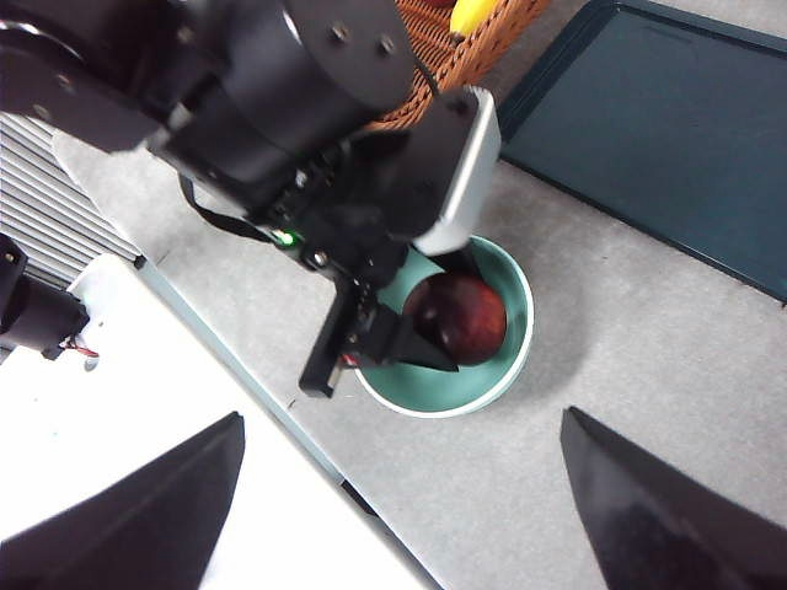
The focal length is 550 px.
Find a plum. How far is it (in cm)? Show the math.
Position in the image: (458, 312)
Edge pixels: (420, 283), (499, 346)
Span in the image = sqrt((499 - 420)**2 + (346 - 283)**2) = 101 px
Actual span ~ 6.1 cm
Distance from the camera = focal length * actual span / span in the image = 550 * 6.1 / 101 = 33.2 cm
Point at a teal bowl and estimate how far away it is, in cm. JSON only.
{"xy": [419, 392], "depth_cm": 35.7}
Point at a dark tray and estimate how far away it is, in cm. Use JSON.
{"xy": [652, 110], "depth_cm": 39.9}
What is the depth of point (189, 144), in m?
0.196
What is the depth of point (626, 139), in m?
0.398
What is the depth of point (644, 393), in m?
0.333
